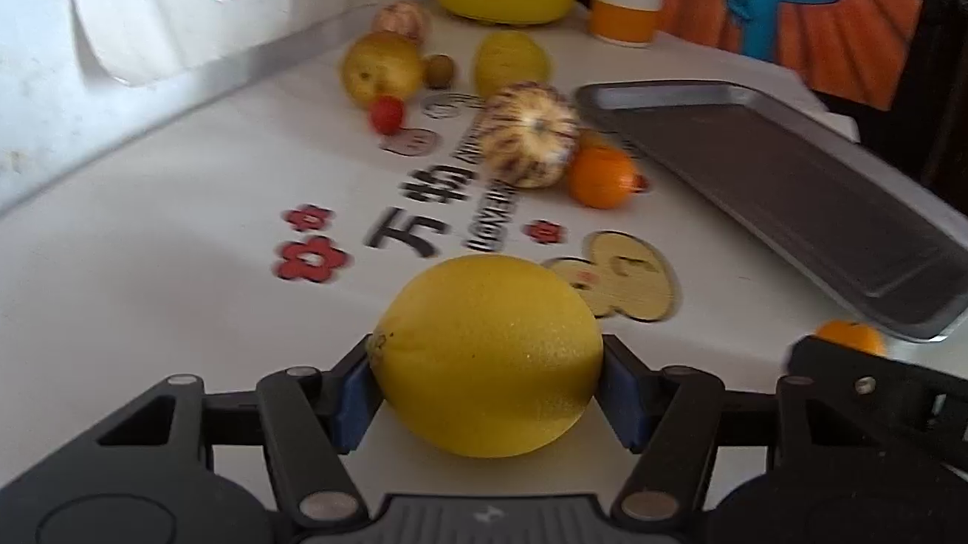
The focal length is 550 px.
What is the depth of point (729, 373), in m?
0.181
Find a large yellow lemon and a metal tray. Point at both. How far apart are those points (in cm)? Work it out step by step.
Large yellow lemon: pixel (486, 353), depth ≈ 11.9 cm
Metal tray: pixel (868, 233), depth ≈ 27.2 cm
Difference across the image ≈ 23.0 cm
Depth difference = 27.2 − 11.9 = 15.3 cm
Distance = √(difference across the image² + depth difference²) = √(23.0² + 15.3²) = 27.6 cm
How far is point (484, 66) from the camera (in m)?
0.343
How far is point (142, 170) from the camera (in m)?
0.228
